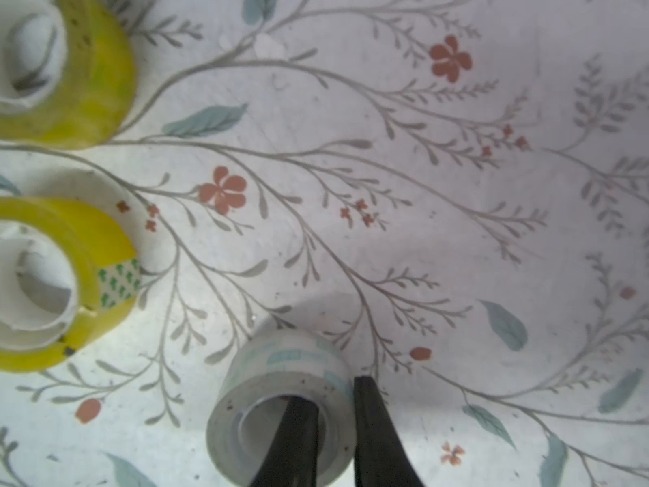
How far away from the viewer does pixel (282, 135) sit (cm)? 9.5
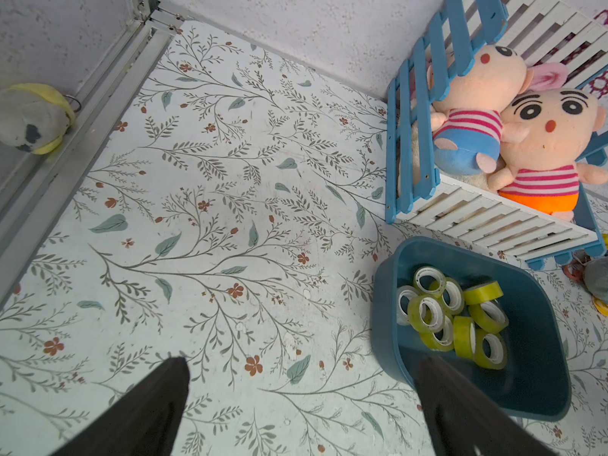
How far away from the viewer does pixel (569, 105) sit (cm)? 32.3
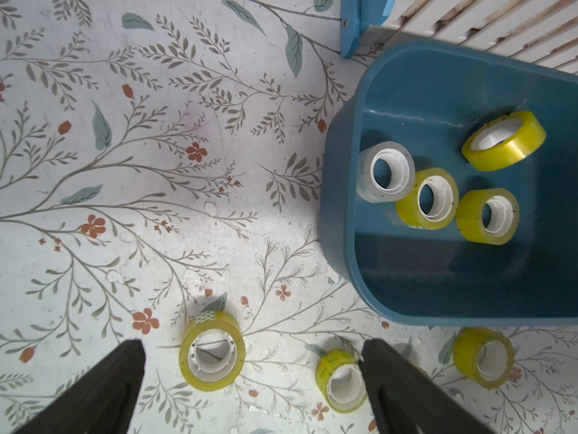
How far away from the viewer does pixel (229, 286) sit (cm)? 19.4
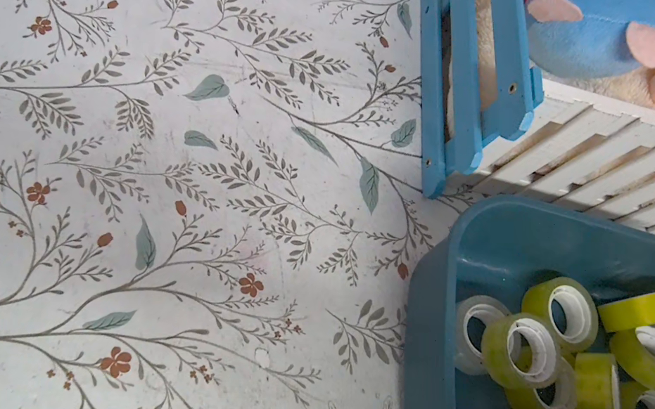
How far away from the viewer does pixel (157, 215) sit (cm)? 27.9
